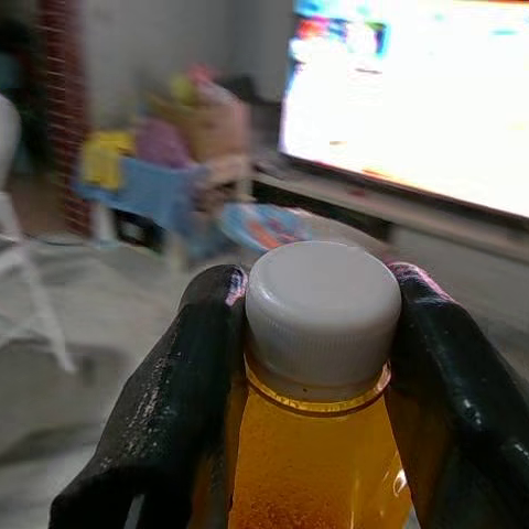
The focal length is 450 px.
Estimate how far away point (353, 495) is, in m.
0.093
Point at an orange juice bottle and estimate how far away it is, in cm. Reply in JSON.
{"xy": [319, 465], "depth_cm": 8.8}
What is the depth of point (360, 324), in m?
0.074
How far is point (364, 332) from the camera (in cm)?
7.4
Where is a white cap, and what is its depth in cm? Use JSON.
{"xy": [324, 300], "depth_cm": 7.6}
